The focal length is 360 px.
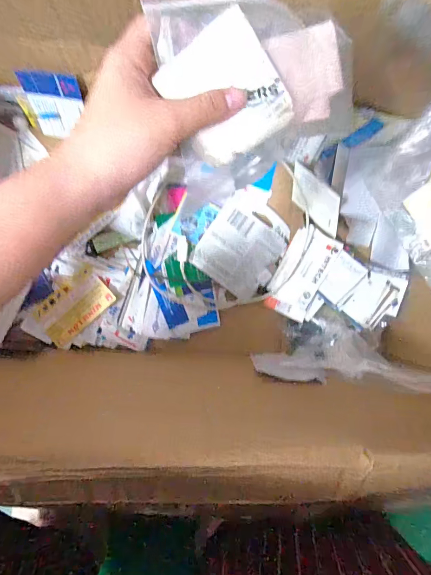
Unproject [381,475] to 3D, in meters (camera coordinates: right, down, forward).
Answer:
(0.103, 0.117, 0.227)

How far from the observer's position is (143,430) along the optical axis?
1.373 ft

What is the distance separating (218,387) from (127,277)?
0.549ft

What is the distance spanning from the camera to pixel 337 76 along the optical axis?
0.241 meters

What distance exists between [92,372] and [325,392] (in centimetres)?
26.1

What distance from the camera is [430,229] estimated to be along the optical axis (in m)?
0.237

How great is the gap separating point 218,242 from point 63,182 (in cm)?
26.5

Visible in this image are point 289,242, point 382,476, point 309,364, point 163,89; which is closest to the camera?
point 163,89

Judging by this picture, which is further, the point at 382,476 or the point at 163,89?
the point at 382,476

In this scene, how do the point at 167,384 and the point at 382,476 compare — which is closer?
the point at 382,476

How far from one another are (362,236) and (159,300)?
0.269 m

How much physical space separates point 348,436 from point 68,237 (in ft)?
1.050

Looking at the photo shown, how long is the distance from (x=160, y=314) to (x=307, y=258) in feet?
0.610

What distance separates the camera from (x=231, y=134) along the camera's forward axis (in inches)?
8.77

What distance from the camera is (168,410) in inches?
16.83

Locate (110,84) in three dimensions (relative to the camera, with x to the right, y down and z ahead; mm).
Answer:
(-55, -106, 191)

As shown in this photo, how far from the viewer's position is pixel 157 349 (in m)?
0.442

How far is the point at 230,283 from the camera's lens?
0.433 m

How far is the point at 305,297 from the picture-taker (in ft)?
1.419

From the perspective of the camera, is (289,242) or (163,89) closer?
(163,89)

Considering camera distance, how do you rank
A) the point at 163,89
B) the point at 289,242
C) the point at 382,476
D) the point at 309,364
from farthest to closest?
1. the point at 289,242
2. the point at 309,364
3. the point at 382,476
4. the point at 163,89

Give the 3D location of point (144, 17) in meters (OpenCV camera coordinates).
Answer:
(-0.038, -0.144, 0.195)

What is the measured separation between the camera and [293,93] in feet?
0.778
